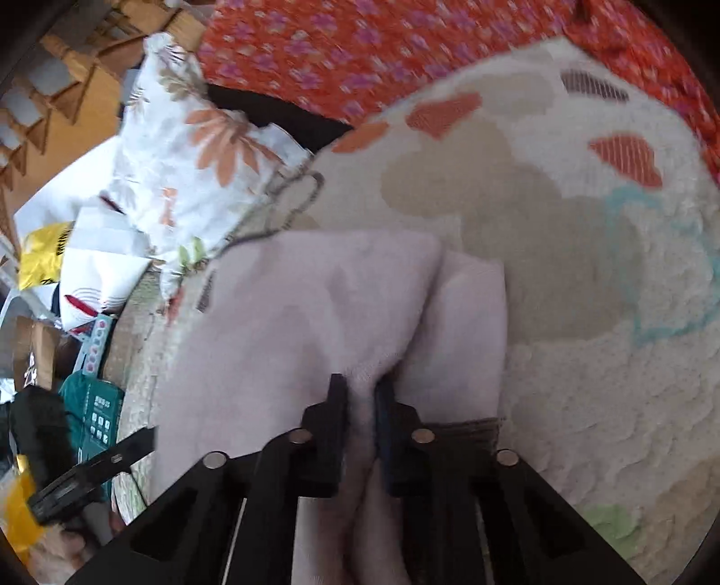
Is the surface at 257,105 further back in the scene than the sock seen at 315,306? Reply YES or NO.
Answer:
YES
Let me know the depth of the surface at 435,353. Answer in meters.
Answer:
0.118 m
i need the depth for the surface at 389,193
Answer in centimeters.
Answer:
20.1 cm
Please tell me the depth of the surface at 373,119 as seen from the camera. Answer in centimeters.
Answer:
30.6 cm
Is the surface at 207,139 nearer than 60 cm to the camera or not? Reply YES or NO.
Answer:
YES
